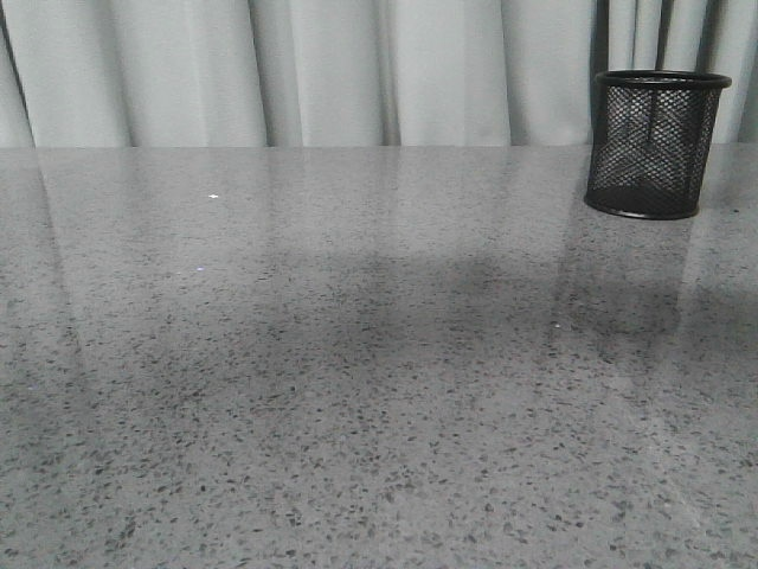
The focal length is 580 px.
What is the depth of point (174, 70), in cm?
68.5
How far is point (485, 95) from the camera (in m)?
0.645
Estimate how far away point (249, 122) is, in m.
0.662
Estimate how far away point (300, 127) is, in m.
0.697
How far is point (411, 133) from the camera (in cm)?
67.5
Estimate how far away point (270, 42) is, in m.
0.679
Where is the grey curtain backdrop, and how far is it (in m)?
(203, 72), 0.640 m
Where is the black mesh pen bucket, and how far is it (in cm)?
(653, 166), 40.9 cm
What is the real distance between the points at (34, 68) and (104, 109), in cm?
8.0
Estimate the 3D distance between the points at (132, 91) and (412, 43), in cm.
33.7
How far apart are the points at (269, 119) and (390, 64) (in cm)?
15.9
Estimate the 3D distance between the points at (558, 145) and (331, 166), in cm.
27.9
